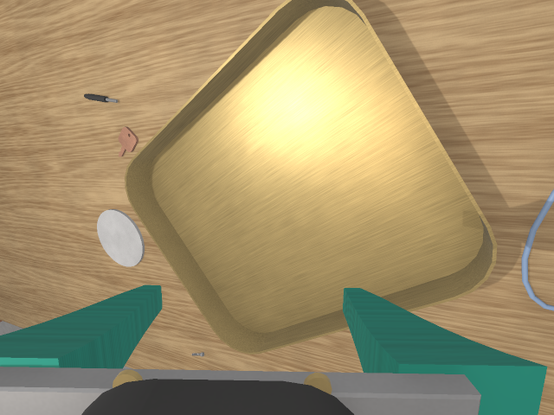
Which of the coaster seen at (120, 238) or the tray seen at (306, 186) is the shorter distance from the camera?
The tray.
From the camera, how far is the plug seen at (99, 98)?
Roughly 37.9 cm.
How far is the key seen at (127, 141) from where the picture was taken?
Roughly 38.8 cm.
